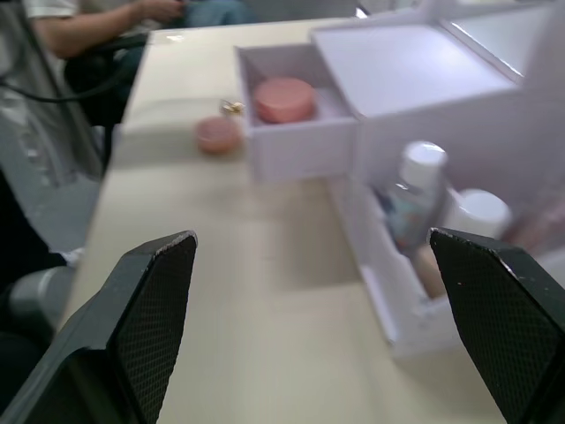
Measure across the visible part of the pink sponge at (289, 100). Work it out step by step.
Actual size ≈ 5.7 cm
Endpoints: (254, 100), (313, 100)
Size in pixels = 313 - 254 = 59 px
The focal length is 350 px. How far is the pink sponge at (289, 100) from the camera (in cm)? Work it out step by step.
Distance = focal length × actual size / size in pixels = 350 × 5.7 / 59 = 33.8 cm
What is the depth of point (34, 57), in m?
0.938
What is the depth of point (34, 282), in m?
0.398
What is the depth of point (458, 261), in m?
0.089
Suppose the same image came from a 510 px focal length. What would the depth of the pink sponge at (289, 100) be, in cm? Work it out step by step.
Distance = focal length × actual size / size in pixels = 510 × 5.7 / 59 = 49.3 cm
